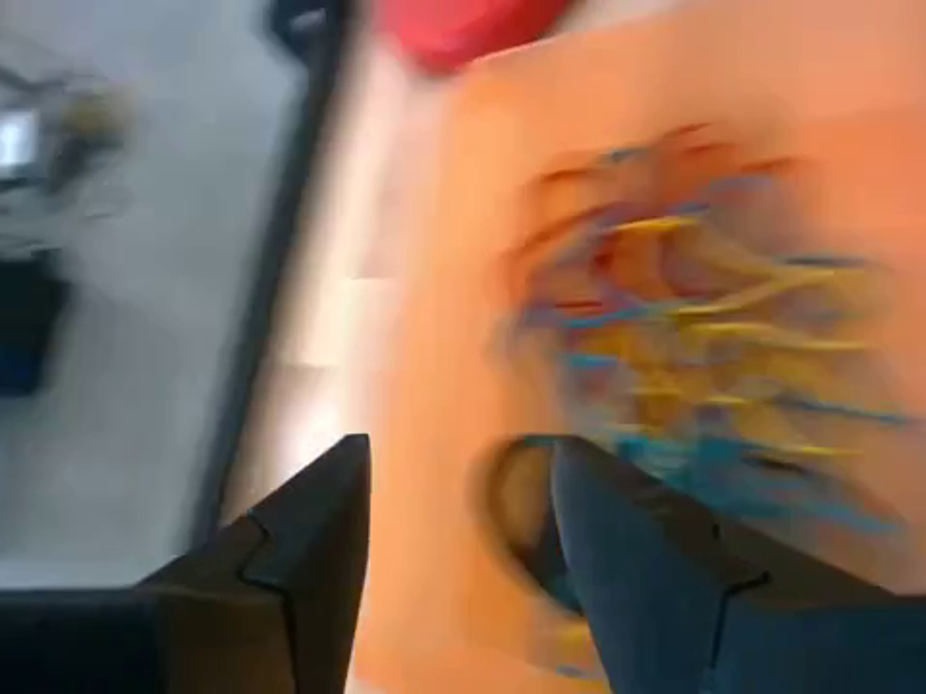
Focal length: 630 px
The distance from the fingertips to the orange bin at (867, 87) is 241 mm.
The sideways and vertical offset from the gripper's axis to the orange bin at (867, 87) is 165 mm to the right and 70 mm up.
